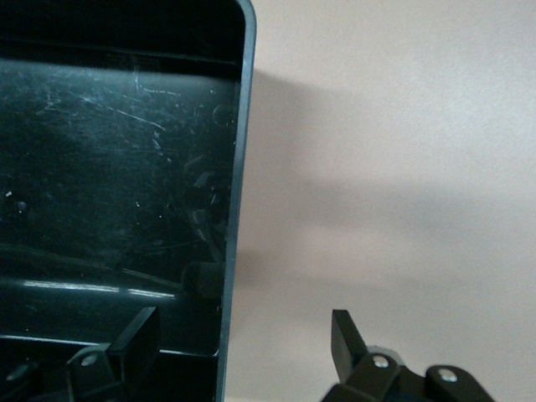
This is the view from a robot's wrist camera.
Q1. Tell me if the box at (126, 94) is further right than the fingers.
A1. No

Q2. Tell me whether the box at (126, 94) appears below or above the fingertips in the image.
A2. Above

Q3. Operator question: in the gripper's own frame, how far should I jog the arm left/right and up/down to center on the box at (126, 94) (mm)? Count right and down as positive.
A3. [-82, -124]

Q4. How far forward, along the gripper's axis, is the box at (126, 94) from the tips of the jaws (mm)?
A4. 60

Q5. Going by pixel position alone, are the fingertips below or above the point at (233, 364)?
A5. Above

